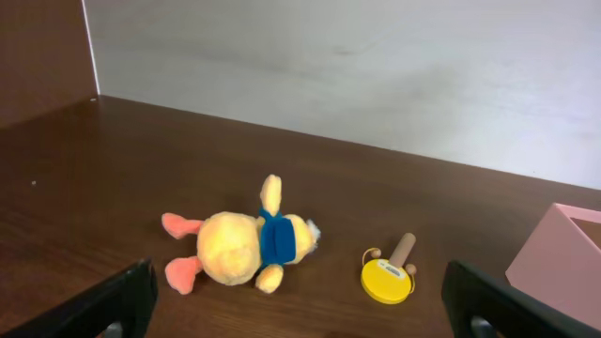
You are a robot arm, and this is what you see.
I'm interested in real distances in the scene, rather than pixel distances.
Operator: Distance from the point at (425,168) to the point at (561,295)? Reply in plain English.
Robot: In the real scene, the point at (561,295) and the point at (425,168) are separated by 12.5 inches, point to point.
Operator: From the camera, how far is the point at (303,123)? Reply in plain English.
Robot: Seen from the camera, the point at (303,123) lies at a depth of 24.8 inches.
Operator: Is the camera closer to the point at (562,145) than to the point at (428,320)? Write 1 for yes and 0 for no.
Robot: 0
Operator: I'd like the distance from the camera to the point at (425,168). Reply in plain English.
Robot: The camera depth at the point at (425,168) is 22.4 inches.
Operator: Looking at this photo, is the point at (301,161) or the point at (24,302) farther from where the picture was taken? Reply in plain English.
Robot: Out of the point at (301,161) and the point at (24,302), the one further from the camera is the point at (301,161).
